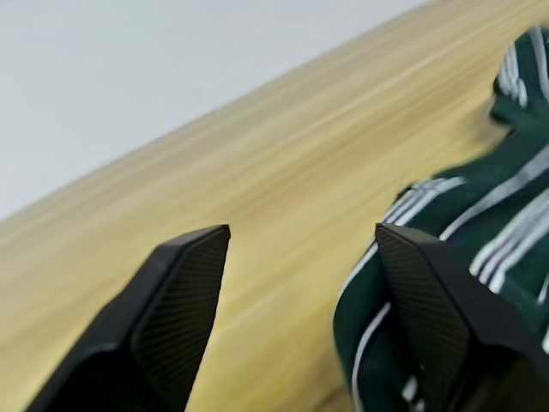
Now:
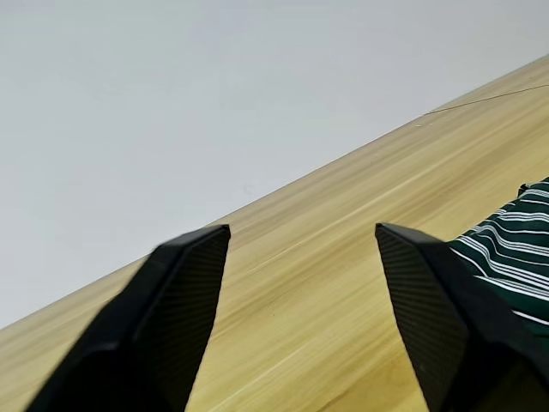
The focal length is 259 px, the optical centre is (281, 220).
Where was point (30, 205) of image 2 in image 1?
out of view
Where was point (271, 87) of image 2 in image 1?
out of view
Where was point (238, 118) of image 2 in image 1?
out of view
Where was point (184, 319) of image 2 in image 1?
on the gripper
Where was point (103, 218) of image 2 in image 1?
out of view
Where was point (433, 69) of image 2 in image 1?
out of view
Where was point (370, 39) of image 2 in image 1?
out of view
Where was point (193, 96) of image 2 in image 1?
out of view
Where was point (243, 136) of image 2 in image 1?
out of view
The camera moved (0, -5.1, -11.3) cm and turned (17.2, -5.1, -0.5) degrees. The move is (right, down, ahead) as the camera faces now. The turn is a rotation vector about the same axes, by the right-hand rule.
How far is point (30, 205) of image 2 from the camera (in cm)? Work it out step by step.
Same point in image 1: out of view, so can't triangulate
Estimated depth ≈ 47.2 cm
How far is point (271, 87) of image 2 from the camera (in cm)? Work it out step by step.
Same point in image 1: out of view, so can't triangulate
Estimated depth ≈ 57.4 cm
